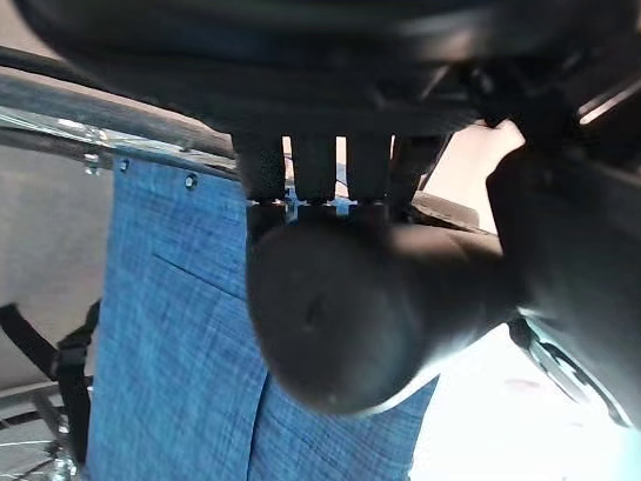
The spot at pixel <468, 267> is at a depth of 6.3 centimeters.
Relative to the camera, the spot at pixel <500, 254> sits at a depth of 6.9 centimeters.
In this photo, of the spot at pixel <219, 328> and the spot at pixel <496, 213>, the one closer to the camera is the spot at pixel <496, 213>.
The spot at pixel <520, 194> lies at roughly 5.8 centimeters from the camera.
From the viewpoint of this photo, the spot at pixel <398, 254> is 5.5 centimeters away.
